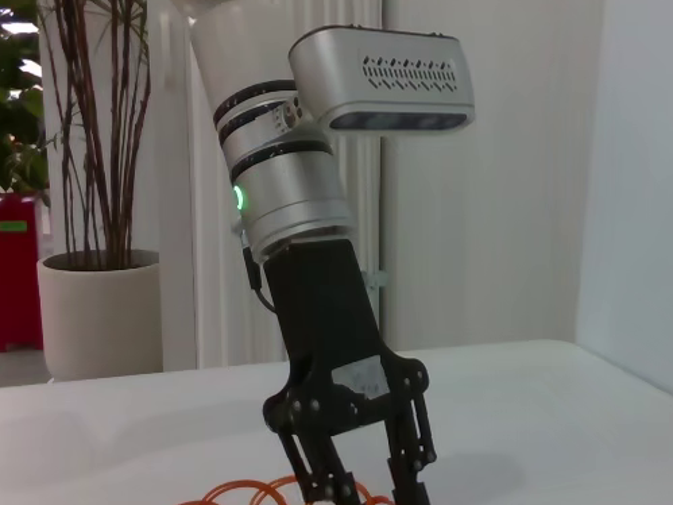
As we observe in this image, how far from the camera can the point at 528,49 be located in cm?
114.2

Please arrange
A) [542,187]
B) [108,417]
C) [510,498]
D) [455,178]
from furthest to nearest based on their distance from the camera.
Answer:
[455,178], [542,187], [108,417], [510,498]

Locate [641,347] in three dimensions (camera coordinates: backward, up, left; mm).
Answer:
(-721, -85, -272)

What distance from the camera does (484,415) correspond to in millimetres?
634

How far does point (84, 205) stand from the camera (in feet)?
7.62

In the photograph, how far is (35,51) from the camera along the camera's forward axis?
9.400 feet

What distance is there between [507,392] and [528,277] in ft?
1.61

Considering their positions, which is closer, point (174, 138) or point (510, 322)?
point (510, 322)

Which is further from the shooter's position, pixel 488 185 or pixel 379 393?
pixel 488 185

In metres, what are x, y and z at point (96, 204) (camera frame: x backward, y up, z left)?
(-2.319, 0.133, 0.665)

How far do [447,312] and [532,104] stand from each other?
44.7 cm

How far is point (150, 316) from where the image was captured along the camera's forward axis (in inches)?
83.17

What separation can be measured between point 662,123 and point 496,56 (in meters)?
0.58

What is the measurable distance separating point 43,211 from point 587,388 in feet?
8.16

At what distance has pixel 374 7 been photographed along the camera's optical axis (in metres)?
1.67

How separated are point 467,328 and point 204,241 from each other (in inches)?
21.87

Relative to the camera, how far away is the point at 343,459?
56.1 cm

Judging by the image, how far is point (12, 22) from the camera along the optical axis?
9.290 feet

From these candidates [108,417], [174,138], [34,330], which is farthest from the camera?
[34,330]

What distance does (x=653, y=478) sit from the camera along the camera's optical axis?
0.53 metres

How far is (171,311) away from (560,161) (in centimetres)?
98.2

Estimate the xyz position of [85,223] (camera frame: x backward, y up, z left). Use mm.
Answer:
(-2342, 81, 702)
